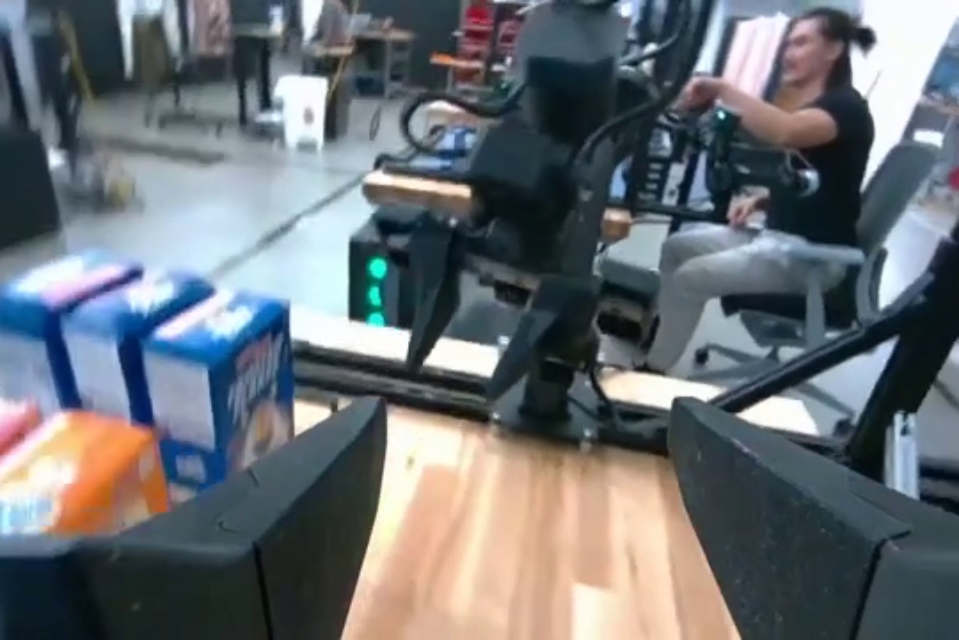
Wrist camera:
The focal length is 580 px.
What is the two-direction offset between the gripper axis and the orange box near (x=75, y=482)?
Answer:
Move the gripper 14.8 cm left and 6.0 cm down.
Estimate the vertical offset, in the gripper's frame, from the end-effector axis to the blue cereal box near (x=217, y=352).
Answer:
It's 5.4 cm down.
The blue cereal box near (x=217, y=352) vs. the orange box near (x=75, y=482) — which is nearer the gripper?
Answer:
Looks like the orange box.
